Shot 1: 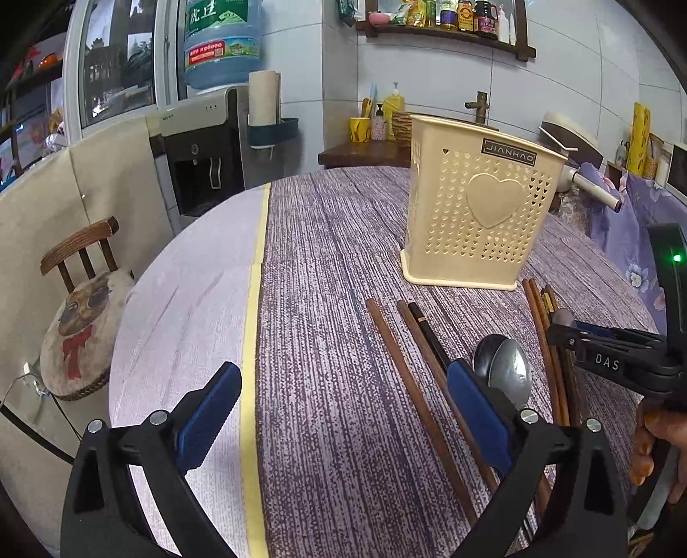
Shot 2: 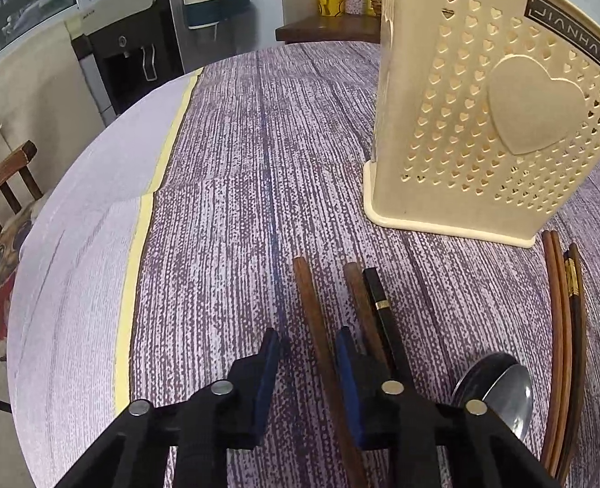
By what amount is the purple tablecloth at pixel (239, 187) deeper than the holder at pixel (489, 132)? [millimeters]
89 mm
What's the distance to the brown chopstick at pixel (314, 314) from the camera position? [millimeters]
131 mm
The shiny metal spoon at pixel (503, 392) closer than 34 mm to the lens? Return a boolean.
False
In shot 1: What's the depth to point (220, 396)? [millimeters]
81 mm
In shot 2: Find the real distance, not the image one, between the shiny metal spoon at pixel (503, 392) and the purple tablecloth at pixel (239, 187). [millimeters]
192 mm
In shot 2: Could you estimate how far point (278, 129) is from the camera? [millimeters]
228 mm
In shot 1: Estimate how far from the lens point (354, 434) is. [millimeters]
143 mm
